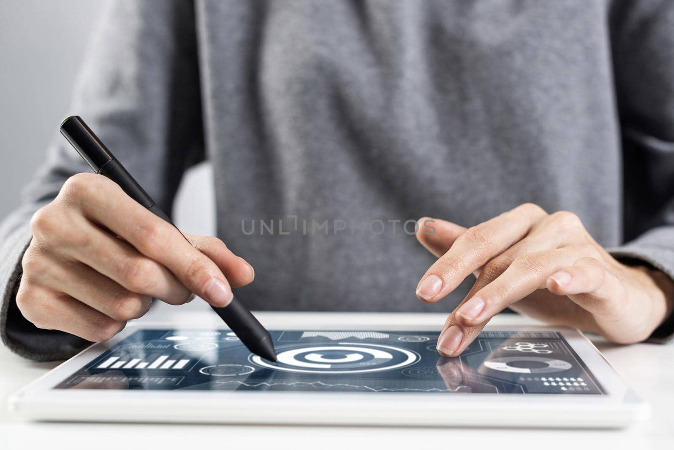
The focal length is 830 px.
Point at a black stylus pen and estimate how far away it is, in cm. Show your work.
Position in the image: (137, 193)
Edge pixels: (67, 118), (275, 360)
Size in the image = sqrt((275 - 67)^2 + (360 - 118)^2) = 319 px
Actual size: about 13.9 cm
Distance = focal length * actual size / size in the image = 830 * 13.9 / 319 = 36.2 cm
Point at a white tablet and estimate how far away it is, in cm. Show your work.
Position in the image: (335, 380)
Edge pixels: (23, 389), (646, 408)
Size in the image = sqrt((646 - 23)^2 + (408 - 389)^2) = 623 px
Actual size: about 24.7 cm
Distance = focal length * actual size / size in the image = 830 * 24.7 / 623 = 32.9 cm
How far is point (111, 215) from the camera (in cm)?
34.6
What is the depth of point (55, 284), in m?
0.37
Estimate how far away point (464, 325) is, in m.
0.35
